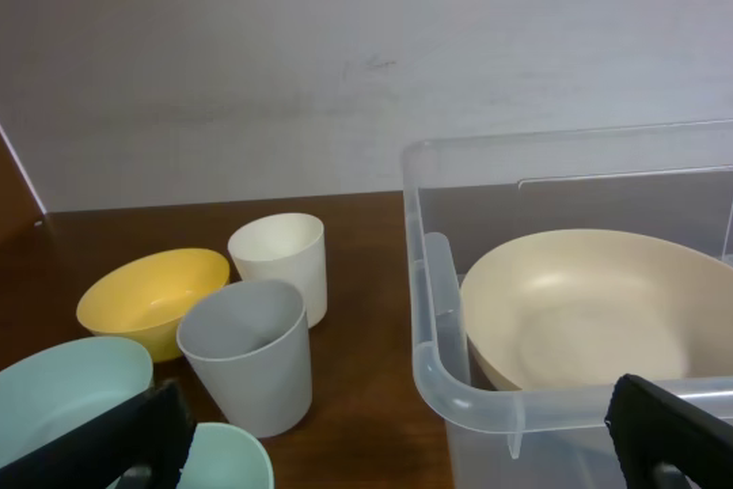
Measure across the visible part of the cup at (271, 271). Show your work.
Real size: about 6.4 cm
Endpoints: (239, 273), (324, 268)
Apparent size = sqrt((324 - 239)^2 + (273 - 268)^2) = 85 px
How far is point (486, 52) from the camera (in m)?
0.541
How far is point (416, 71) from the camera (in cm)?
55.3
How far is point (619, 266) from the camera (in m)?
0.356
